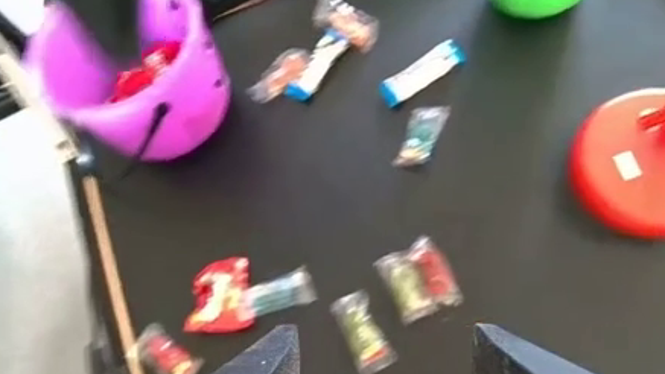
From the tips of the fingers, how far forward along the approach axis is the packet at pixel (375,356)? The packet at pixel (375,356): 12.4 inches.
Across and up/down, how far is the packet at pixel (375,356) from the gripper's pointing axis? Move 0.7 inches right and 7.8 inches down.
